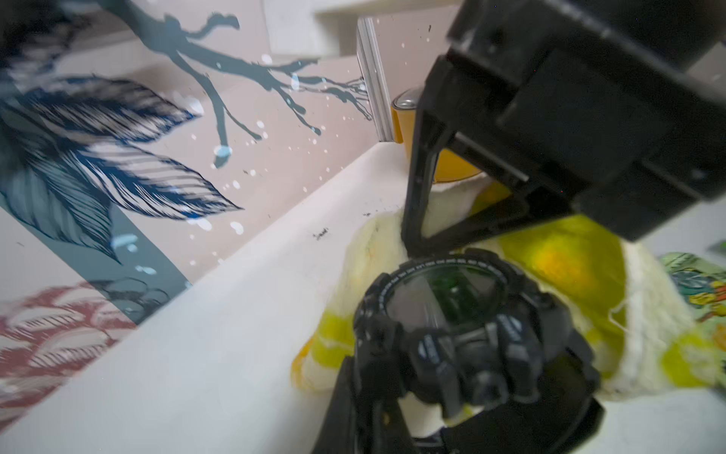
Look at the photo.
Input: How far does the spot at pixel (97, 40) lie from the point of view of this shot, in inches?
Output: The camera is 13.1 in from the spot at pixel (97, 40).
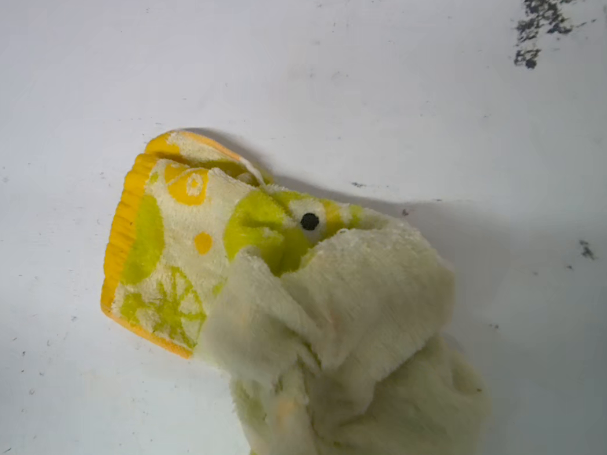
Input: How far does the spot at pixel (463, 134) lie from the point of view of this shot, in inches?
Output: The camera is 9.1 in from the spot at pixel (463, 134).
